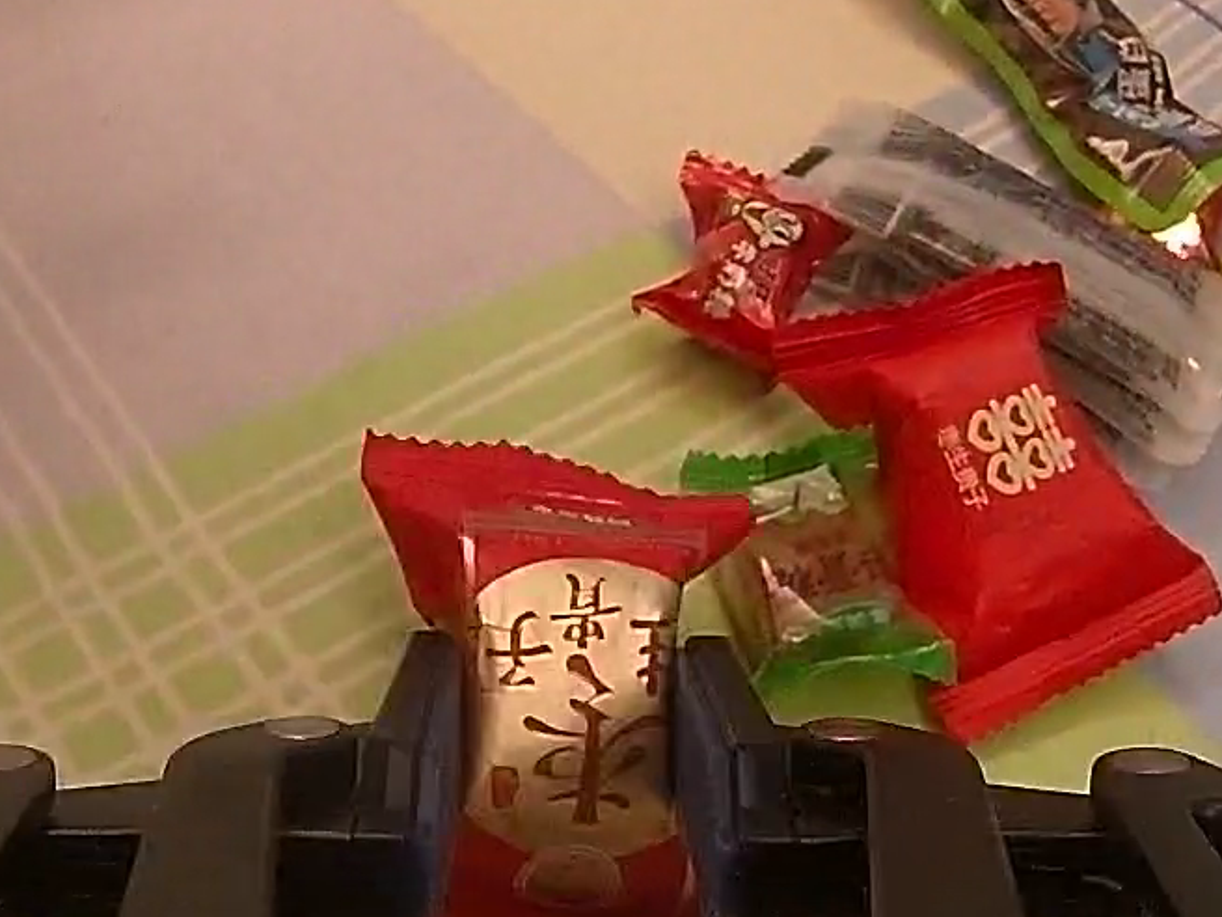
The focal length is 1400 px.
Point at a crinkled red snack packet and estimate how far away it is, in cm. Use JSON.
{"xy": [760, 245], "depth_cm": 21.5}
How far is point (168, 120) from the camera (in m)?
0.247
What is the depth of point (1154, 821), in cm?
8.0
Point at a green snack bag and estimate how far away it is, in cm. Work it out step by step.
Pixel: (813, 597)
Endpoints: (721, 598), (886, 546)
Apparent size = sqrt((886 - 721)**2 + (598 - 546)**2) = 173 px
Physical size ~ 2.4 cm
Depth = focal length * physical size / apparent size = 1400 * 2.4 / 173 = 19.4 cm
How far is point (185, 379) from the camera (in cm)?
20.9
